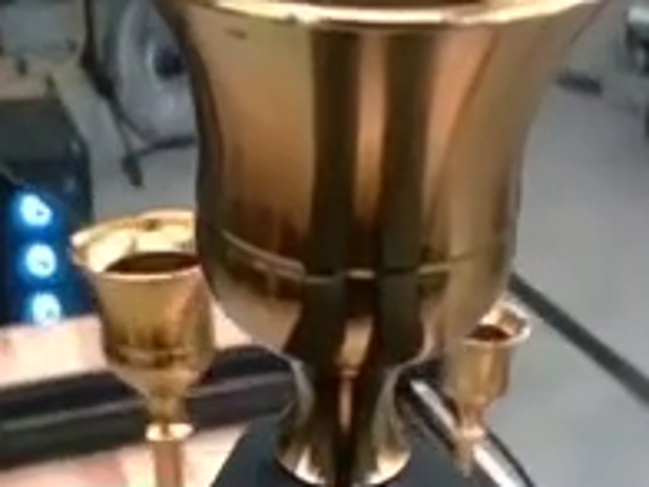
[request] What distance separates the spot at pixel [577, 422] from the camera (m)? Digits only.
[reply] 2.261
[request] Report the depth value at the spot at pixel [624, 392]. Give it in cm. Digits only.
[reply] 237.2
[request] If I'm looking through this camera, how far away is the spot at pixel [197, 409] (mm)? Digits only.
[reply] 721
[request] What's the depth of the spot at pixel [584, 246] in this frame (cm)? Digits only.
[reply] 305.4
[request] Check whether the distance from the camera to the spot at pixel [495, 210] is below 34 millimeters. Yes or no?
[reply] No.
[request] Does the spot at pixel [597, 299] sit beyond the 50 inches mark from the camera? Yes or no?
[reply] Yes.
